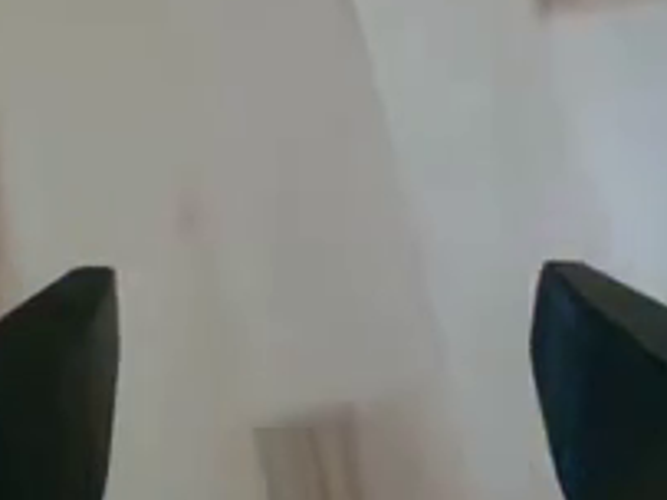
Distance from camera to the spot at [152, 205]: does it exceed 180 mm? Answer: yes
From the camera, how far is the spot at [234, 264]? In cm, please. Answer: 25.1
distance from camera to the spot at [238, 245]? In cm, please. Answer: 25.2
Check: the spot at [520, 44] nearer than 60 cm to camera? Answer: yes
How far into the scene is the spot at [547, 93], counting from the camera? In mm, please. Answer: 258
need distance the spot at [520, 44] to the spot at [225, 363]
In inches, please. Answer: 4.1
